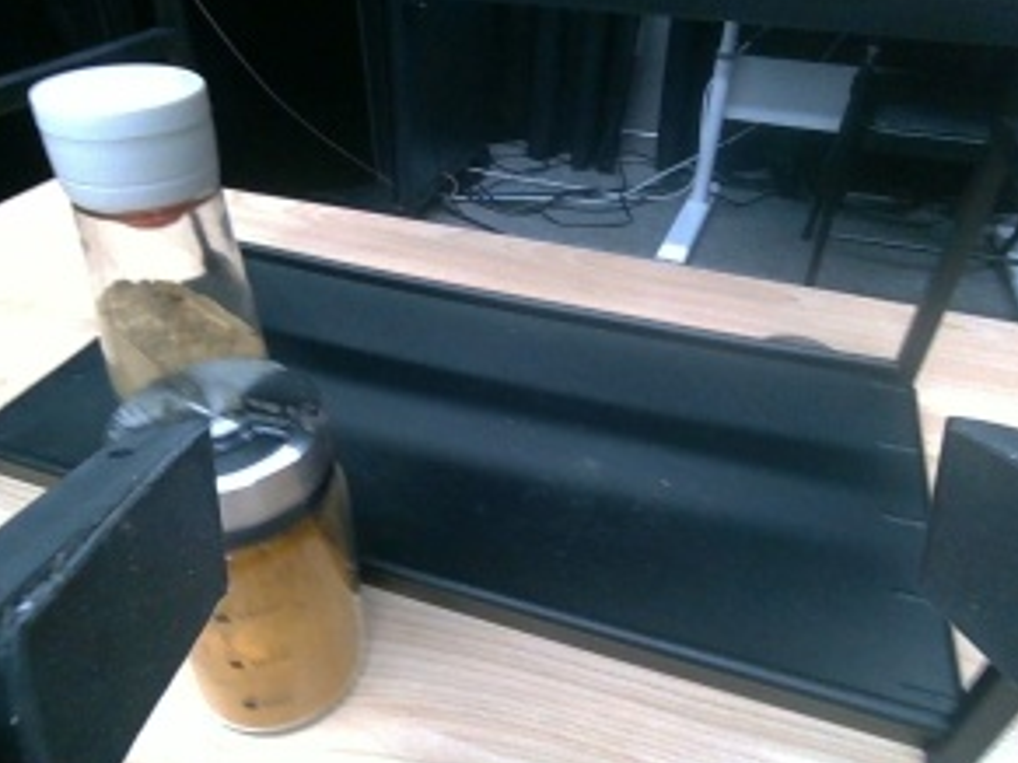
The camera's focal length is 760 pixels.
Q1. Is the white lid at <124, 120> more than 0.9 inches in width? Write 1 for yes and 0 for no.
A1. 1

Q2. The white lid at <124, 120> is how far from the camera? Use inches. A rough figure will do.
A2. Roughly 9 inches

